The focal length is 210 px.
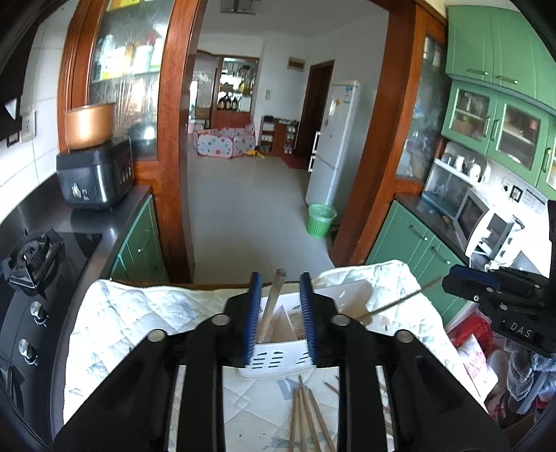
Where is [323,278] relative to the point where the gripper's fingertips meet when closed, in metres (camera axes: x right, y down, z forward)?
(0.094, 0.081, 0.321)

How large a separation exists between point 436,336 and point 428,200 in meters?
1.12

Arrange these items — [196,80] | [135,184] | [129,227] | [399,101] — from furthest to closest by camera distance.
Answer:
1. [196,80]
2. [399,101]
3. [135,184]
4. [129,227]

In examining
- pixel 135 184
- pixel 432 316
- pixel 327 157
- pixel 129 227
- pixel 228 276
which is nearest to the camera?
pixel 432 316

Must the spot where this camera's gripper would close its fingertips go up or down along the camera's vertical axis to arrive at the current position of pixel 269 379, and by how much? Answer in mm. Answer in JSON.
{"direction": "down", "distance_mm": 203}

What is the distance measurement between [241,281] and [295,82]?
3871 mm

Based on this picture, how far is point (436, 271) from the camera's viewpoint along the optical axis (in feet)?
2.89

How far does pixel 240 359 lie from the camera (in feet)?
0.20

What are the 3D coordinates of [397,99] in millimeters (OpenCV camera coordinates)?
(657, -701, 919)

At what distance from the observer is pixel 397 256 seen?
1.18 meters

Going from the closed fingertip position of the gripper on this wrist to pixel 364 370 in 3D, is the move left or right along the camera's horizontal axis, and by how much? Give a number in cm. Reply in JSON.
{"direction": "right", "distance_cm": 2.5}

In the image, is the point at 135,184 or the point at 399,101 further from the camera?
the point at 399,101

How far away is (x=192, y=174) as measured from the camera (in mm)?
2817

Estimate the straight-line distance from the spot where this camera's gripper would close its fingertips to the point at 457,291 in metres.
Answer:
0.16

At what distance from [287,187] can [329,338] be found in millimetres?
2892

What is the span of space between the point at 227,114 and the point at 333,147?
10.448 ft

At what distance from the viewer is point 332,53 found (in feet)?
8.40

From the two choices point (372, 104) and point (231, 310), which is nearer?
point (231, 310)

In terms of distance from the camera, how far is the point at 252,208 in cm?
229.7

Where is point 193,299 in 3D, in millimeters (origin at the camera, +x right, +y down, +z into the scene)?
(-165, 141, 368)

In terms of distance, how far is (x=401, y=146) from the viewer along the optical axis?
1.03 metres

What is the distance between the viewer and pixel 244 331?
0.236 feet

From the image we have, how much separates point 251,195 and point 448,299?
2.25 m

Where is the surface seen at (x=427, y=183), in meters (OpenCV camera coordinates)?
(1.017, -0.287, 1.214)

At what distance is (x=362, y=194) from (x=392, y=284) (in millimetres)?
971

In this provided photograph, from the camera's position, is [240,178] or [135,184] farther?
[240,178]

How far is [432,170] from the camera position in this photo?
1.15 metres
